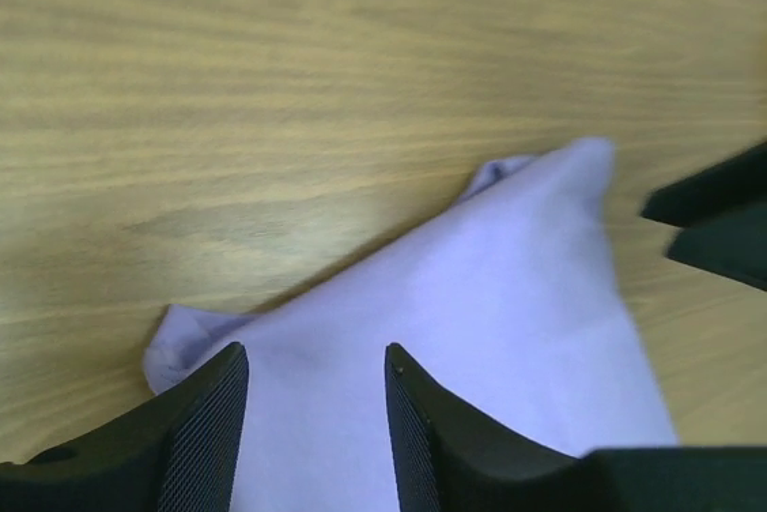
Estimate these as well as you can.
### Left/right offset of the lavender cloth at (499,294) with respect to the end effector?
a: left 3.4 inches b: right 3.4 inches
b: right 3.4 inches

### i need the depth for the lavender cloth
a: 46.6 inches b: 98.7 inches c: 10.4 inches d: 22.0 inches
c: 10.4 inches

